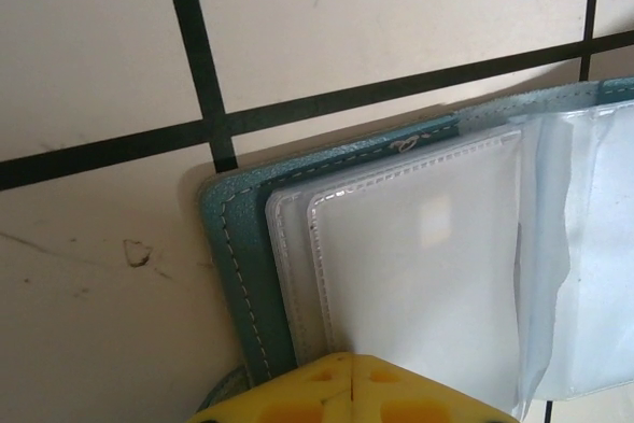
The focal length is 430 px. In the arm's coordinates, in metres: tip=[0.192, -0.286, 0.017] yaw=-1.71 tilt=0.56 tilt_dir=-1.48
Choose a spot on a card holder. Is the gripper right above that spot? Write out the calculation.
Card holder: pixel (245, 272)
Spot straight below the gripper: (329, 354)
Offset right in the image ≈ -0.019 m
Offset up in the image ≈ 0.028 m
Image right, in the arm's axes = (cos(yaw), sin(yaw)) = (cos(-1.71), sin(-1.71)) = (-0.139, -0.990)
Image up, in the arm's axes = (-sin(yaw), cos(yaw)) = (0.990, -0.139)
Move = offset right · image right + offset up · image up = -0.019 · (-0.139, -0.990) + 0.028 · (0.990, -0.139) = (0.030, 0.015) m
Goal = tip + move = (0.192, -0.286) + (0.030, 0.015) = (0.222, -0.271) m
Distance to move = √(0.030² + 0.015²) = 0.034 m
Lined up (within 0.02 m)? 0.034 ≥ 0.02, so no
